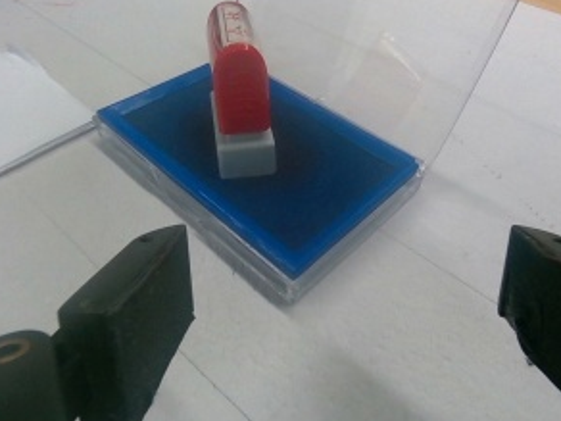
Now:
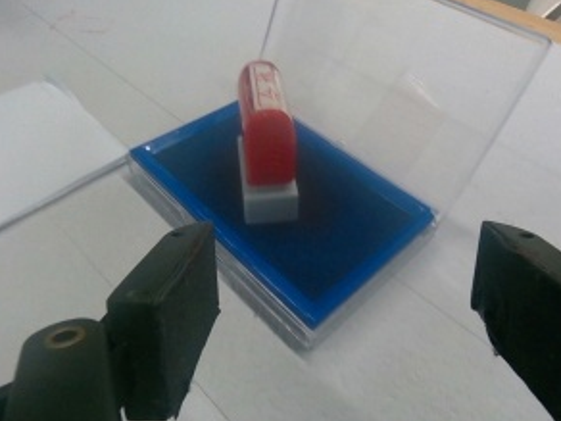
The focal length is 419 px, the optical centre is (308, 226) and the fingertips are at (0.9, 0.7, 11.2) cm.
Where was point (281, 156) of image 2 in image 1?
[254, 99]
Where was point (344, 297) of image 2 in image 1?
[327, 248]
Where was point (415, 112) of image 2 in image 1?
[395, 72]
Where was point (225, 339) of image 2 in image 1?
[202, 297]
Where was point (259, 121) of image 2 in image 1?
[228, 58]
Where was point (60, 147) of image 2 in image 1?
[24, 113]
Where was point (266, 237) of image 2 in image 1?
[243, 189]
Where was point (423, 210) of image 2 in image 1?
[407, 162]
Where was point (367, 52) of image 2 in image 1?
[344, 13]
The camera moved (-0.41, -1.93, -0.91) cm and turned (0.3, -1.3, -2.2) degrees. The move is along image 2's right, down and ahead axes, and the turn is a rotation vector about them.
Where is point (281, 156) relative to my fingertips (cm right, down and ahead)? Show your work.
Match in image 1: (254, 99)
Lens distortion: small
With the camera's turn undone = (254, 99) rotated by (-0.3, 1.3, 2.2) degrees = (269, 100)
Shift in y = 100 - 156 = -56 px
Pixels from centre = 100 - 226 = -126 px
Depth = (focal length × move down - pixels from centre × move ahead) / shift = (419 × (-1.93) - (-126) × (-0.91)) / (-56) = (-808.67 - 114.66) / (-56) = -923.33 / (-56) = 16.5 cm
Right of the camera = (x - centre x) × depth / focal length = (281 - 308) × 16.5 / 419 = -1.1 cm
Down from the camera = (y - centre y) × depth / focal length = (156 - 226) × 16.5 / 419 = -2.8 cm
Offset = (right, down, depth) - fingertips = (-1.1, -2.8, 16.5) - (0.9, 0.7, 11.2) = (-2.0, -3.5, 5.3) cm
If I closed now, would that point be between the fingertips? no
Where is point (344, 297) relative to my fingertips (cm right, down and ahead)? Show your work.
Match in image 1: (327, 248)
Lens distortion: small
With the camera's turn undone = (327, 248) rotated by (-0.3, 1.3, 2.2) degrees = (336, 251)
Shift in y = 251 - 297 = -46 px
Pixels from centre = 251 - 226 = 25 px
Depth = (focal length × move down - pixels from centre × move ahead) / shift = (419 × (-1.93) - 25 × (-0.91)) / (-46) = (-808.67 - (-22.75)) / (-46) = -785.92 / (-46) = 17.1 cm
Right of the camera = (x - centre x) × depth / focal length = (344 - 308) × 17.1 / 419 = 1.5 cm
Down from the camera = (y - centre y) × depth / focal length = (297 - 226) × 17.1 / 419 = 2.9 cm
Offset = (right, down, depth) - fingertips = (1.5, 2.9, 17.1) - (0.9, 0.7, 11.2) = (0.6, 2.2, 5.9) cm
If I closed now, would that point be between the fingertips? no
